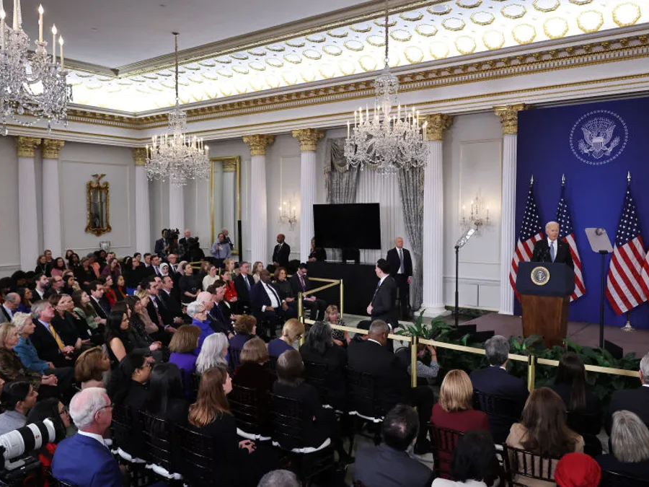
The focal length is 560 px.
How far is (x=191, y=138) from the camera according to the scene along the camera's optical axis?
13907mm

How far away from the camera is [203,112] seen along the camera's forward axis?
14.4 m

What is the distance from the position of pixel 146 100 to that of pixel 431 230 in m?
9.44

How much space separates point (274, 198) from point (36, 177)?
598cm

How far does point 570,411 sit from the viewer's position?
3.61m

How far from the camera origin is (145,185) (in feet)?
53.1

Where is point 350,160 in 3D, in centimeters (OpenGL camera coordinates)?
(41, 132, -894)

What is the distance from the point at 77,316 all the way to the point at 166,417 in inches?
153

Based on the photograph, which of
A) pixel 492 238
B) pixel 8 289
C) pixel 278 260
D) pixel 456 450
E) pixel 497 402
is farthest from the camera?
pixel 278 260

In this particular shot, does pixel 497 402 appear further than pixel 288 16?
No

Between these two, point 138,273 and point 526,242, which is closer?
point 526,242

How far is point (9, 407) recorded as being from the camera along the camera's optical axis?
141 inches

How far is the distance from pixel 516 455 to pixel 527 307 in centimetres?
393

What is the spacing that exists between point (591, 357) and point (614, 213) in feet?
14.1

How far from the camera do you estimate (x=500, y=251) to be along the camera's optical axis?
34.4 feet

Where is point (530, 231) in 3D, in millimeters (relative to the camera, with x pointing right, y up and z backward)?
(3544, 211, -9501)

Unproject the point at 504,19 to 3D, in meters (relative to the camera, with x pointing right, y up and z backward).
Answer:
(3.08, 3.83, -9.47)

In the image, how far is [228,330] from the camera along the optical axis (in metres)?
7.65

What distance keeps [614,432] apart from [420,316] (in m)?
4.25

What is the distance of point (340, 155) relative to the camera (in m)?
12.6

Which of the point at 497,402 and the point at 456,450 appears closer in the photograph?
the point at 456,450

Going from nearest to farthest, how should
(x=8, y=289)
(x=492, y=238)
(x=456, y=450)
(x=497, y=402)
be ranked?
(x=456, y=450), (x=497, y=402), (x=8, y=289), (x=492, y=238)

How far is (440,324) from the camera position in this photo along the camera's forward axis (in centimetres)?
662
